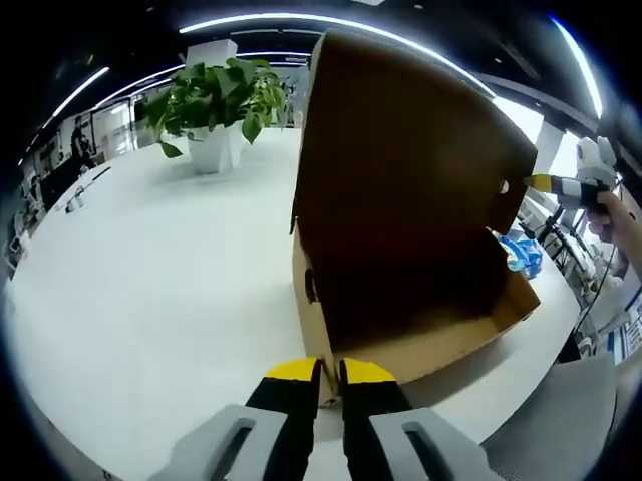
### Estimate how far from the lens the round white desk at <150, 282> is. Answer in cm. Round it.
21

### Estimate how far from the lens the brown cardboard shoe box at <420, 302> is. Answer in cm. Round it.
25

### Estimate how far from the lens the potted green plant at <215, 99> is. Answer in cm. Round it.
27

